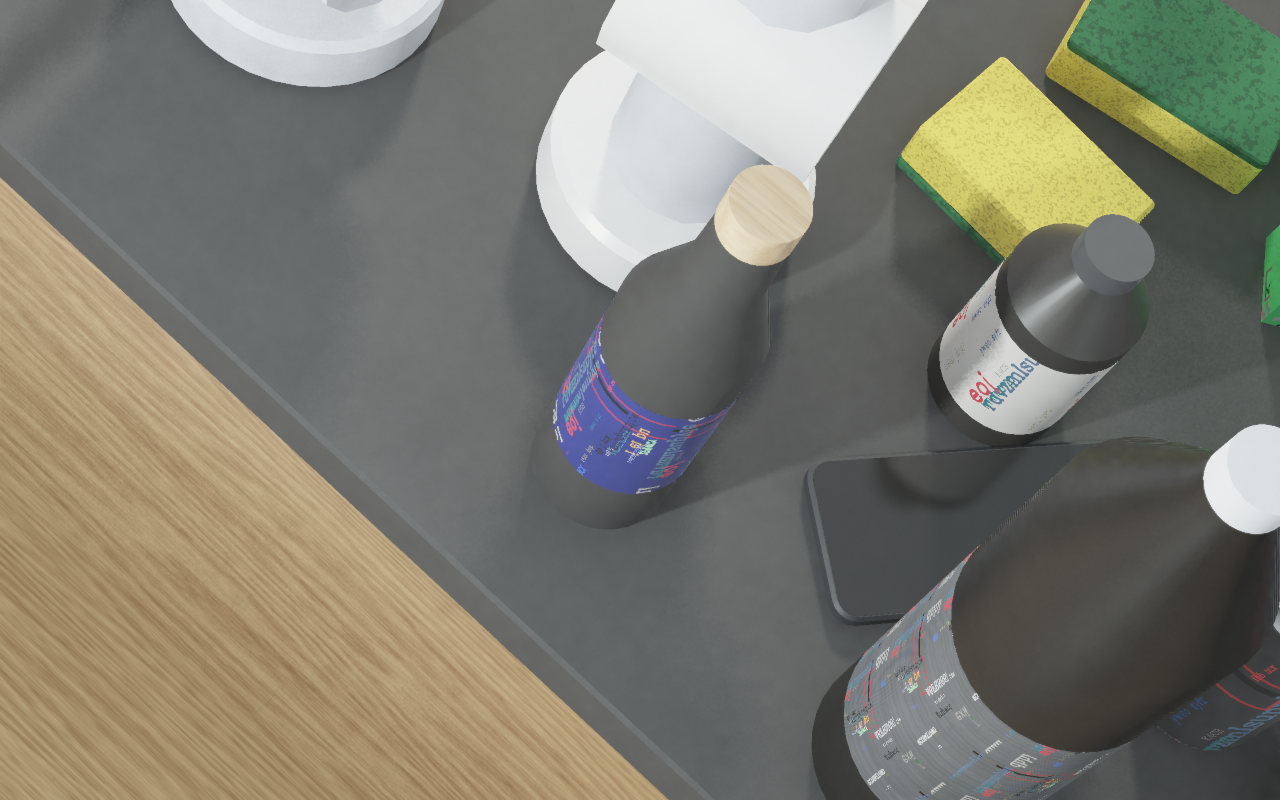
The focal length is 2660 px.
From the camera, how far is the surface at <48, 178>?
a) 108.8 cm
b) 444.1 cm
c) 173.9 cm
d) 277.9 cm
a)
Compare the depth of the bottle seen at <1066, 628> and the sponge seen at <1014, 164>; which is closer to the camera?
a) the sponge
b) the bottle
b)
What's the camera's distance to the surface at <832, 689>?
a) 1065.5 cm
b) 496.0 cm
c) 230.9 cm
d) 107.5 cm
d)
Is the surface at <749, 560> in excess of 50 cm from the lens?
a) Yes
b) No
a)
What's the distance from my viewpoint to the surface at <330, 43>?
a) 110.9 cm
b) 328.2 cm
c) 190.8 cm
a)
